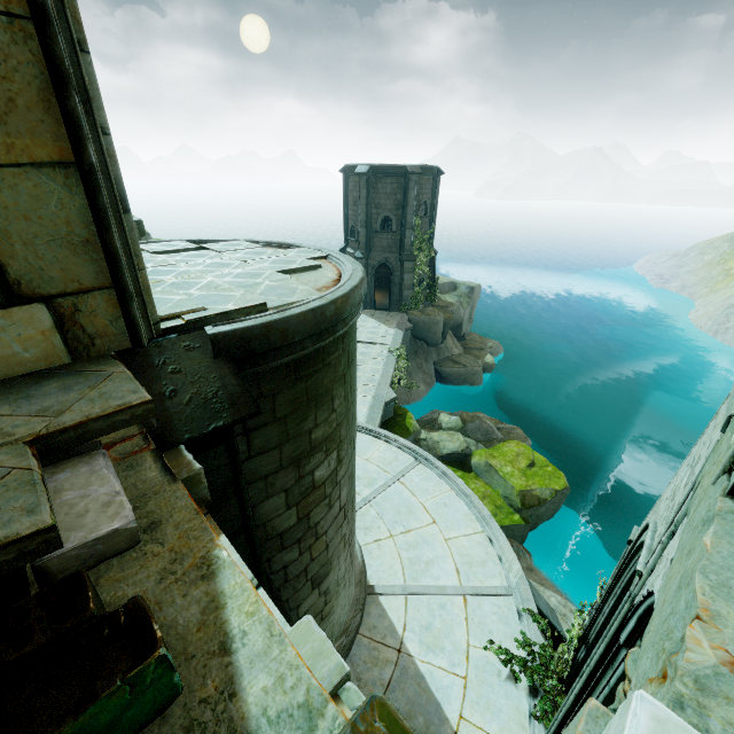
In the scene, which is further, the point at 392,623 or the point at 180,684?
the point at 392,623

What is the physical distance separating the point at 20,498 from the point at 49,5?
2502mm

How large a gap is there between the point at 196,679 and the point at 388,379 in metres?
17.4

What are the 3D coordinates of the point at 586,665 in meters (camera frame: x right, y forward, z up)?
(2.93, 4.89, -3.98)

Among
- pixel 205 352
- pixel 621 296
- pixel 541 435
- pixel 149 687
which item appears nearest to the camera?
pixel 149 687

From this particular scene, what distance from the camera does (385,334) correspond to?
24.0m

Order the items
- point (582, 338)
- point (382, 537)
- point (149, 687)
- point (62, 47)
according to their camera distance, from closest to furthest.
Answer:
point (149, 687) → point (62, 47) → point (382, 537) → point (582, 338)

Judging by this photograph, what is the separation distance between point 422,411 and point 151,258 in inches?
858

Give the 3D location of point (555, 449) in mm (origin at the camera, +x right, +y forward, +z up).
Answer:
(16803, 32688, -7304)

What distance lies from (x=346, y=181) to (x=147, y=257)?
24.0 meters

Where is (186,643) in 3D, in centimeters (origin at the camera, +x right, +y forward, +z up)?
(-71, 143, -108)

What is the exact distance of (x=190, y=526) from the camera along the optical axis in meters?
1.90

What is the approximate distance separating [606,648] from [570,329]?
189 feet

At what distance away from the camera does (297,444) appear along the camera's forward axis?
4863mm

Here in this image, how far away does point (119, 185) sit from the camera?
99.7 inches

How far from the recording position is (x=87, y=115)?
2.28 metres

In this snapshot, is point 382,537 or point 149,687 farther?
point 382,537

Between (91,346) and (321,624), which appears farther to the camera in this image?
(321,624)

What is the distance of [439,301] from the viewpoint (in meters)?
30.2

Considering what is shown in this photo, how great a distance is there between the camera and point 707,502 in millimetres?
2178

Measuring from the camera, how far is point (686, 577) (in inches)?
70.9

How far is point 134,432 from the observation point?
2.56 meters

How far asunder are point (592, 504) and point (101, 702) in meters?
32.0
